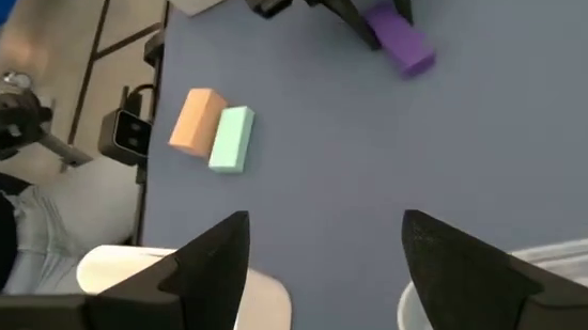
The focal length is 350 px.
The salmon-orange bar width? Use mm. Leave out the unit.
37

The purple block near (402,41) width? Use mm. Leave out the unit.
26

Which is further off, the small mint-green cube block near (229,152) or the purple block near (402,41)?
small mint-green cube block

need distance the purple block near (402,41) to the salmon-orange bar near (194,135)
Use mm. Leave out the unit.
196

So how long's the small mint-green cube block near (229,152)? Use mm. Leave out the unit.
62

